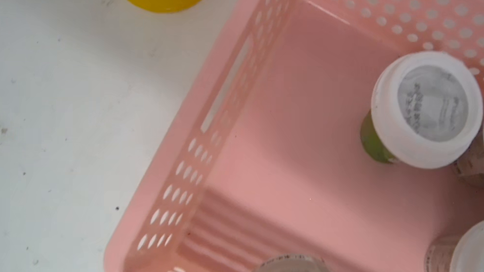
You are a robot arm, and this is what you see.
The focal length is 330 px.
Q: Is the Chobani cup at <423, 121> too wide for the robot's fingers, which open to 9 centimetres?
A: no
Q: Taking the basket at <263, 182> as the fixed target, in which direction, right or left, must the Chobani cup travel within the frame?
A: left
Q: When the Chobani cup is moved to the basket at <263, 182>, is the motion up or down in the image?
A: down
